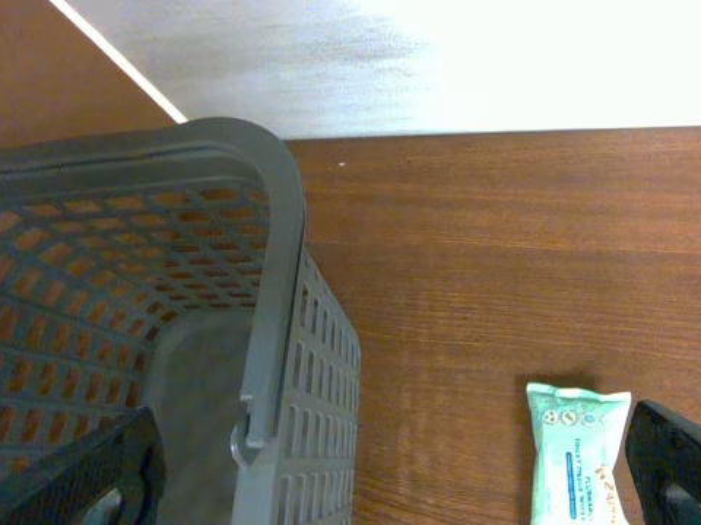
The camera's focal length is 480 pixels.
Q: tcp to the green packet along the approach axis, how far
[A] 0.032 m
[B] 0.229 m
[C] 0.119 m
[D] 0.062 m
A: B
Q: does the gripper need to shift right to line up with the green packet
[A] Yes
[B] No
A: A
